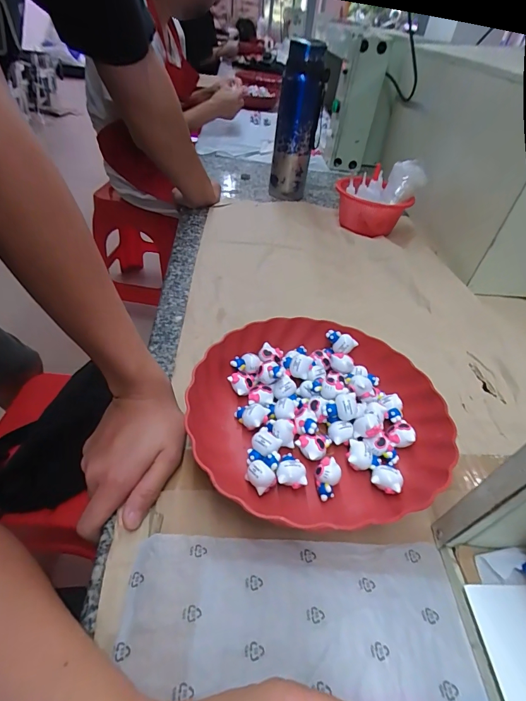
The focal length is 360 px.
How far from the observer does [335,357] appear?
416mm

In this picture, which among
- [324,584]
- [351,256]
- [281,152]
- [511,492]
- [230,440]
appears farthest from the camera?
[281,152]

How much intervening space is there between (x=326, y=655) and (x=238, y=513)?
0.109 m

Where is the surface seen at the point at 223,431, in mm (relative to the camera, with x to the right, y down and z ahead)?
(-38, 79, 352)

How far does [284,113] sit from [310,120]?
0.062 m

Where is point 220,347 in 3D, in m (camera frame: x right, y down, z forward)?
(-0.045, -0.003, 0.387)

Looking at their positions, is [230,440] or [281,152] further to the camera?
[281,152]

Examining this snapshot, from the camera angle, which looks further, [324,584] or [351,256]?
[351,256]

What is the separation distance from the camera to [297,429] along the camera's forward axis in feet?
1.125

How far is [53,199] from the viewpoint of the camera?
0.807 ft

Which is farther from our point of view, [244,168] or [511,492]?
[244,168]

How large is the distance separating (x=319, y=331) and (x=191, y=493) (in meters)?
0.232

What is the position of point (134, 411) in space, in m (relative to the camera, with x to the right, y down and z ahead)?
(-0.115, 0.054, 0.324)

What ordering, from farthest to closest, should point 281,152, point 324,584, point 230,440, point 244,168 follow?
1. point 244,168
2. point 281,152
3. point 230,440
4. point 324,584

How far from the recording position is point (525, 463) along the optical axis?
218mm

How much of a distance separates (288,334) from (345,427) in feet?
0.442

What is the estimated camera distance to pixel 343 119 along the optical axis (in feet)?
3.402

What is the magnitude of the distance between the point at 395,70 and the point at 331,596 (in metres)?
1.160

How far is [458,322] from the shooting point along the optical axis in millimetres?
543

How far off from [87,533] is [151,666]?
0.106 metres

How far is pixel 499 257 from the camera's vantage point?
1.912ft

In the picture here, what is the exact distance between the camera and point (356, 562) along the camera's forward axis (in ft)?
0.921

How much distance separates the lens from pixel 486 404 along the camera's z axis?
0.425 meters
